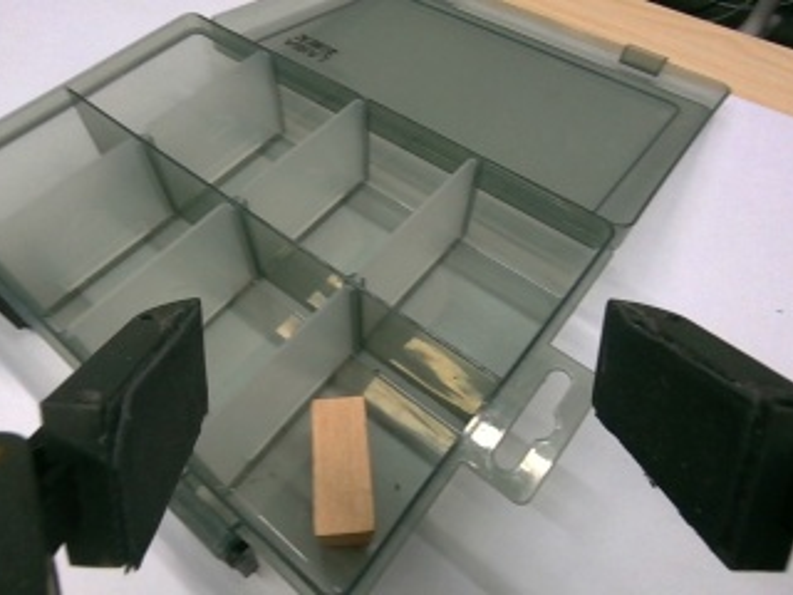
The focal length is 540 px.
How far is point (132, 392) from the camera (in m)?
0.065
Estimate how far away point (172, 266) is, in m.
0.161
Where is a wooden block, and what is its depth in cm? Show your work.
Location: (345, 516)
Endpoints: (340, 397), (344, 543)
Size in the image = √((344 - 340)² + (543 - 397)²) = 146 px
True size ≈ 3.7 cm
Distance from the camera = focal length × true size / size in the image = 540 × 3.7 / 146 = 13.7 cm
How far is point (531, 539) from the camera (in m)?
0.151
